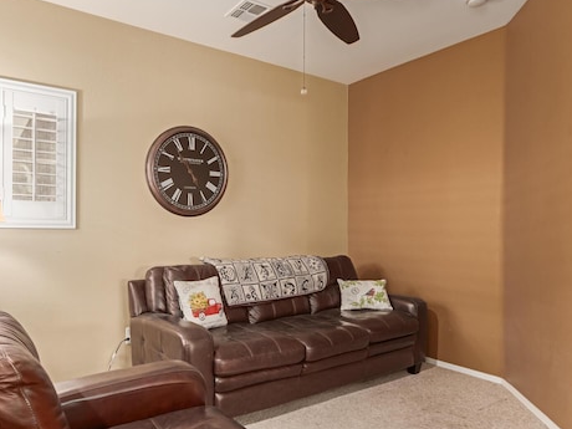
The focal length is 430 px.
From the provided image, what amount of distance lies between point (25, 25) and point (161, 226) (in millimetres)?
1732

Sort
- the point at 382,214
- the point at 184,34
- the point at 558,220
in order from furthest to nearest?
the point at 382,214 > the point at 184,34 > the point at 558,220

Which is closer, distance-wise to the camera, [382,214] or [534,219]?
[534,219]

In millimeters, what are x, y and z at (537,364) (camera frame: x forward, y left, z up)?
(3013, -1680, -1014)

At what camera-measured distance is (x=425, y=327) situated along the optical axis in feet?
12.2

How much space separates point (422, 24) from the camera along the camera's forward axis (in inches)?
140

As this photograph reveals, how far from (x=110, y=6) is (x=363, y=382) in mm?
3452

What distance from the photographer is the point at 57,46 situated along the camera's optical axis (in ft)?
10.0

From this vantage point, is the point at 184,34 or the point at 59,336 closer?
the point at 59,336

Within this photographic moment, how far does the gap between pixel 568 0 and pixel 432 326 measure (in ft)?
8.76

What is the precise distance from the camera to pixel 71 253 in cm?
306

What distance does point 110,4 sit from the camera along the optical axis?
3069 millimetres

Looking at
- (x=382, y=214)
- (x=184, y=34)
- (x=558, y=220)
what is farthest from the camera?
(x=382, y=214)

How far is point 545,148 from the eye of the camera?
2.97 meters

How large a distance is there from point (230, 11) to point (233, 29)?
0.30m

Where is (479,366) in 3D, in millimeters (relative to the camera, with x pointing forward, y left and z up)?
(3704, -1602, -1270)

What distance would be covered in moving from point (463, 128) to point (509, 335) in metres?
1.75

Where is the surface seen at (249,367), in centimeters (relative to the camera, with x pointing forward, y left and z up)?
(264, 23, -95)

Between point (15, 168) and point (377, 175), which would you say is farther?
point (377, 175)

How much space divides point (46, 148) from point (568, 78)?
3404 mm

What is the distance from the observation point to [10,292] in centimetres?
279

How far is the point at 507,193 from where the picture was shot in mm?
3545

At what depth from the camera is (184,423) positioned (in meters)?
1.65
